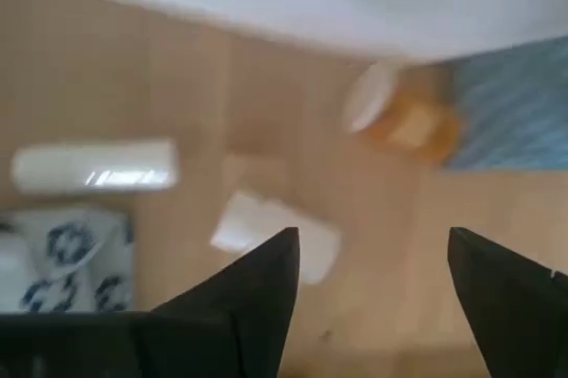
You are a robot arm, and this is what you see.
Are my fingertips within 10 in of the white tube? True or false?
True.

